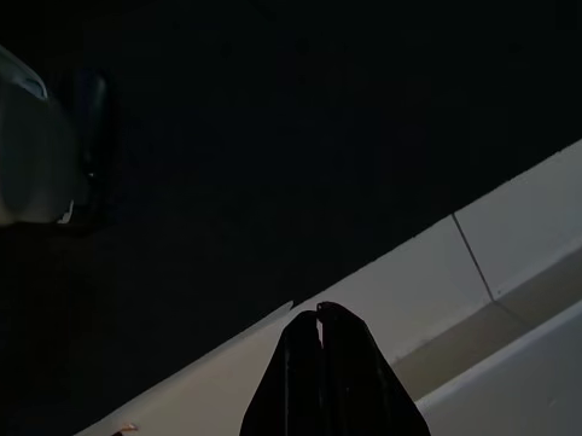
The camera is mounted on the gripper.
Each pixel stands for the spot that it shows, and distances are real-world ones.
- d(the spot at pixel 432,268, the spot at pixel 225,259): 11.6 inches
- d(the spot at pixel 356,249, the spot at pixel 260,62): 10.8 inches
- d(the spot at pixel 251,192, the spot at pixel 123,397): 13.5 inches
